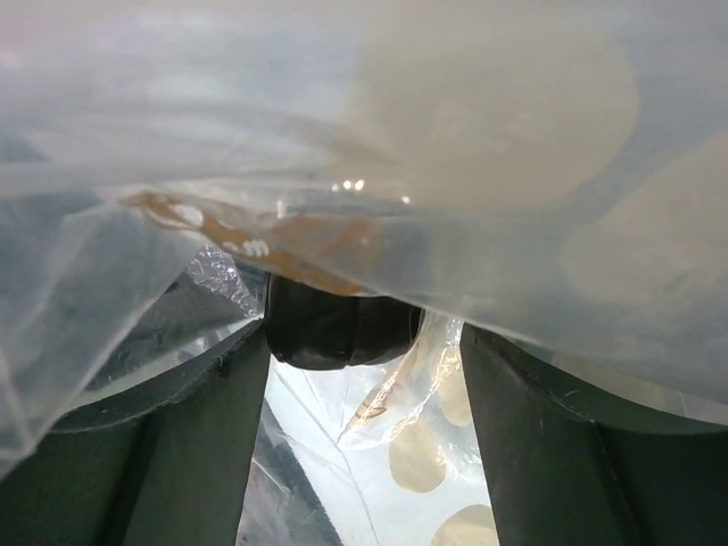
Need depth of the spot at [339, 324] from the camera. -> 13 cm
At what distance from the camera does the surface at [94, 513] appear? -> 6 cm
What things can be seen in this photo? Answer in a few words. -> Gripper fingers, clear plastic, a shiny black object, a pale surface with beige spots
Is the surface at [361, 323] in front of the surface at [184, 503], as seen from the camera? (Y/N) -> N
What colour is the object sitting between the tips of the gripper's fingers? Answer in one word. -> Black
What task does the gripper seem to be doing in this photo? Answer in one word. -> Grasping
